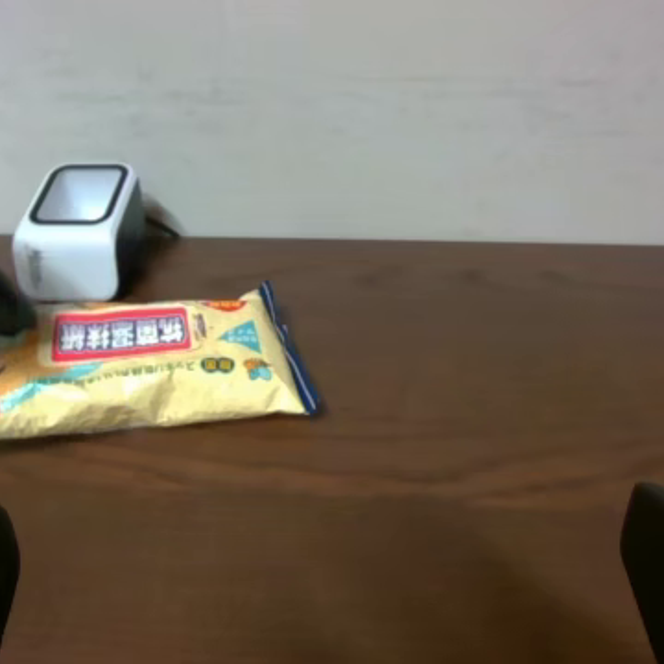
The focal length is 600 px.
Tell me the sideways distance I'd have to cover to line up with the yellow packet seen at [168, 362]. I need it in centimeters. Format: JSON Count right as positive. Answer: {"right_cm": -8.5}
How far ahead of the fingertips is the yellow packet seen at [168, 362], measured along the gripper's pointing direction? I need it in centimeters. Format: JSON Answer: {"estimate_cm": 25.3}
